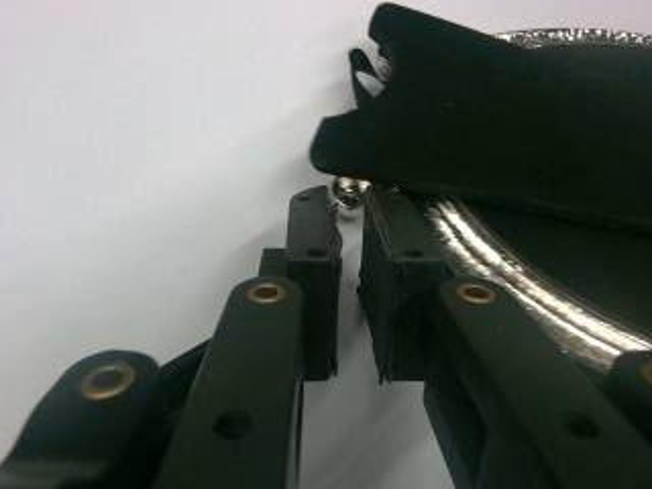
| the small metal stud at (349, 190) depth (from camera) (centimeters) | 12 |
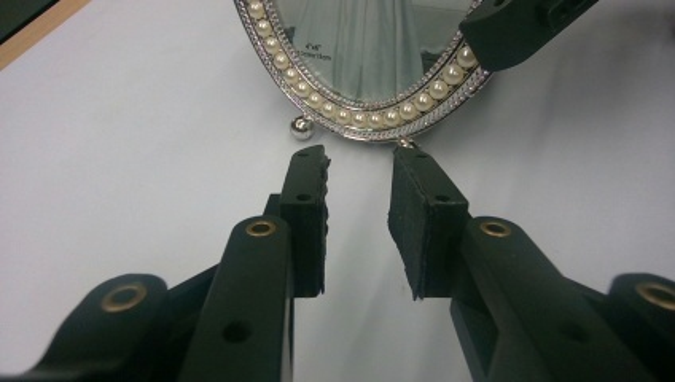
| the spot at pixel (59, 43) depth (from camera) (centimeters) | 29 |
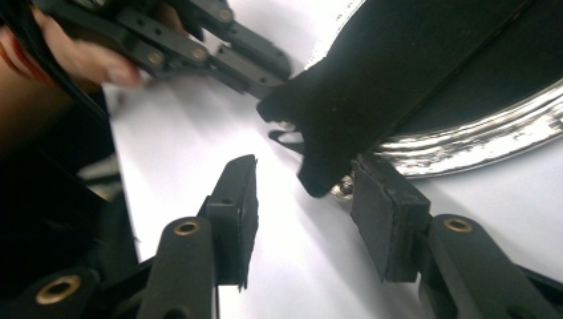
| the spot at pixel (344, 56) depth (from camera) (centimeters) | 14 |
